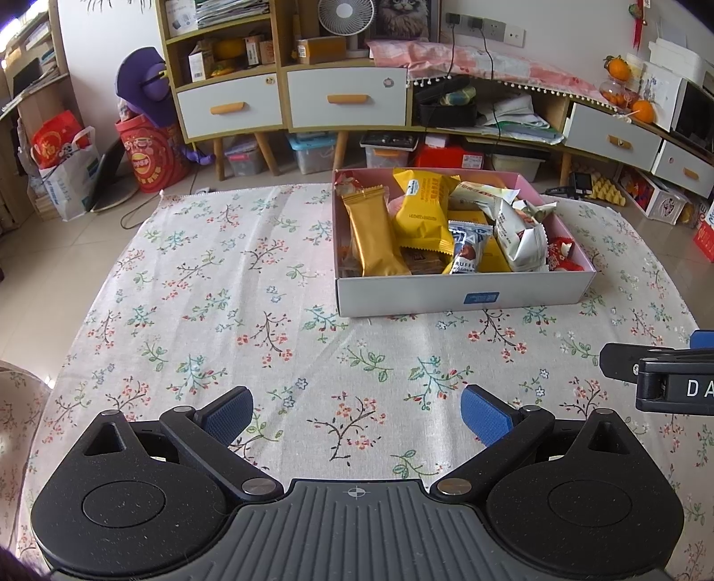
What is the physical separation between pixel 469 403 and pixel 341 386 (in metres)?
0.146

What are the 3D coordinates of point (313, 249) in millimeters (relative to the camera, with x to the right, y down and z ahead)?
(-49, -65, 358)

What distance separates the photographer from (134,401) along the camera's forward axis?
239mm

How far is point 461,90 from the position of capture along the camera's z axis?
0.811 metres

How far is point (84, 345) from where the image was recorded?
0.907ft

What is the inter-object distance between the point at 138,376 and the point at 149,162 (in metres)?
1.198

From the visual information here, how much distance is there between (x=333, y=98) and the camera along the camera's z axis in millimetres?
868

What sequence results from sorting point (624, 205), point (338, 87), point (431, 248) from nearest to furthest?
point (431, 248) < point (338, 87) < point (624, 205)

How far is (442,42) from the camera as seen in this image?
0.887m

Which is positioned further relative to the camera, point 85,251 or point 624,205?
point 624,205

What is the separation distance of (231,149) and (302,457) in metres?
1.167

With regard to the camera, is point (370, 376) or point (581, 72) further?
point (581, 72)

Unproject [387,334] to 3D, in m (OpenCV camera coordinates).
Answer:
(0.024, 0.021, 0.282)

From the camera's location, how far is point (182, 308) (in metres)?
0.309

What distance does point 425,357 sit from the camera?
0.863 ft

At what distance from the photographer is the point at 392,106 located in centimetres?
88.9

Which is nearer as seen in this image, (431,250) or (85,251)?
(431,250)

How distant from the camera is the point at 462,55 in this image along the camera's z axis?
0.770 metres

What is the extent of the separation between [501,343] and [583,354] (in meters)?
0.088

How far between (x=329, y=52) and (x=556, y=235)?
0.879 meters

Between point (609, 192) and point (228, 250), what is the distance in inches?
56.84

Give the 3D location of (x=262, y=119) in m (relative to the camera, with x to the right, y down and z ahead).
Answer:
(-0.312, -0.616, 0.929)

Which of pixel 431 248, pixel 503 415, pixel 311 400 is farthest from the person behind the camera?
pixel 431 248
